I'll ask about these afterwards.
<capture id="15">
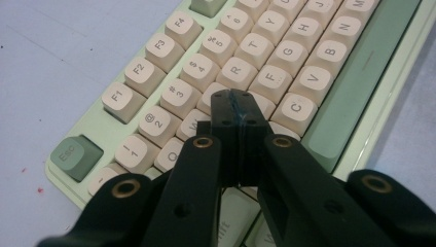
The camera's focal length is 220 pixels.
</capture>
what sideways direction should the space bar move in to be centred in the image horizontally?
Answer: Left
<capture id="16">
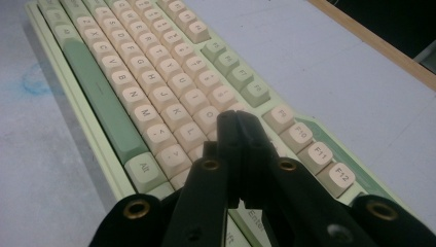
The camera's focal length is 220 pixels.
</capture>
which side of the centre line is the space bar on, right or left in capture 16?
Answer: Left
